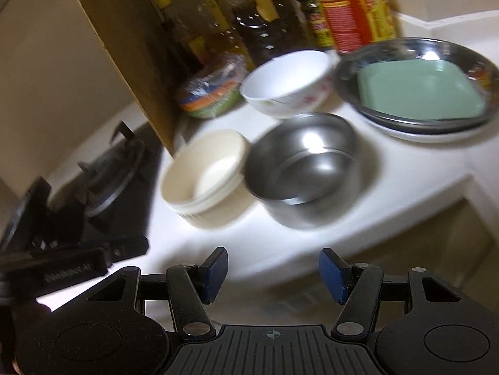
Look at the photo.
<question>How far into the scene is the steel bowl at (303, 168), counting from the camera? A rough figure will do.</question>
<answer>about 286 millimeters</answer>
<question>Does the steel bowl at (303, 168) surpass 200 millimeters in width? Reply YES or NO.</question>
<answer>NO</answer>
